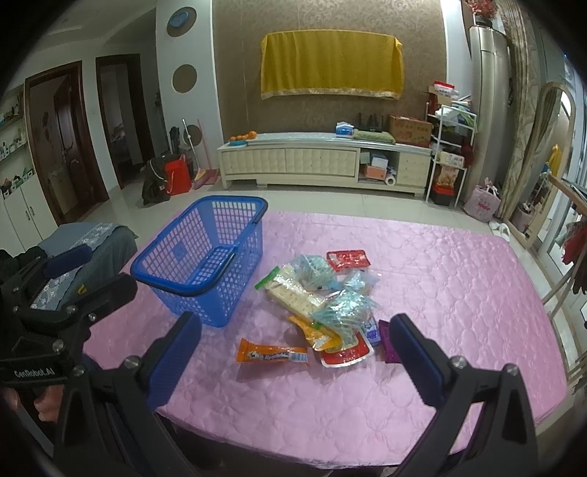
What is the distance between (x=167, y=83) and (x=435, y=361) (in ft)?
7.400

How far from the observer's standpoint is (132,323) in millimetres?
303

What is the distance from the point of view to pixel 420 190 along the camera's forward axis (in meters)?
1.379

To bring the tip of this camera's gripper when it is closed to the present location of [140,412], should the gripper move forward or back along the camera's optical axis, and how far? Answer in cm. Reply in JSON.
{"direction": "back", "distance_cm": 8.8}

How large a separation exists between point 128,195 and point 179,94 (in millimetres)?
1130

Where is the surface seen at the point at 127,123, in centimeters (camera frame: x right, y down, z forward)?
(-236.8, -178.3, 217.5)

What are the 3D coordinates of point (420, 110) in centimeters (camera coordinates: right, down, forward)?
(94.1, -102.3, 124.3)

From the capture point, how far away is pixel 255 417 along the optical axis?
21.1 cm

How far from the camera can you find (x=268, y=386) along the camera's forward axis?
0.802 feet

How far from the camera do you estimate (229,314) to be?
0.320m

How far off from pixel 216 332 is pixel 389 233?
41.0cm

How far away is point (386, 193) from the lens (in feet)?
4.822

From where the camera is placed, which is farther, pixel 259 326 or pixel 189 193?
pixel 189 193

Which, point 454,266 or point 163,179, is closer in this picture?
point 454,266

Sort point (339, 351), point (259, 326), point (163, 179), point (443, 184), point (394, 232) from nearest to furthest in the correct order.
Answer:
point (339, 351) → point (259, 326) → point (394, 232) → point (443, 184) → point (163, 179)

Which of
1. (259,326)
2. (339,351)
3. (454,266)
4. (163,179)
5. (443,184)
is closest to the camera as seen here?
(339,351)

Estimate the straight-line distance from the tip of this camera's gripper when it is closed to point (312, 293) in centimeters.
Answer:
21.8

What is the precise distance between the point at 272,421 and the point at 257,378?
6.2 centimetres

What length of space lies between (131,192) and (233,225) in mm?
2214

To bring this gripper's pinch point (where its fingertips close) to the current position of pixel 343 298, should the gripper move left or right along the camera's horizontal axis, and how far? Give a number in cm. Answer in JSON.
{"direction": "right", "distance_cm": 6.7}

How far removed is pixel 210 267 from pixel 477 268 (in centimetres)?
56.3

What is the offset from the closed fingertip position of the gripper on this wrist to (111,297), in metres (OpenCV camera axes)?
(-0.093, -0.012, -0.046)

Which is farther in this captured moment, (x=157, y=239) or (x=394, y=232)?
(x=394, y=232)

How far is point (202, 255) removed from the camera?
42.5cm

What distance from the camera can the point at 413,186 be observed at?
1380 millimetres

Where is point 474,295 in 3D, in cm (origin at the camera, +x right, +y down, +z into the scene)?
(34.4, 9.0, 31.9)

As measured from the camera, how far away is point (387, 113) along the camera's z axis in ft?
4.363
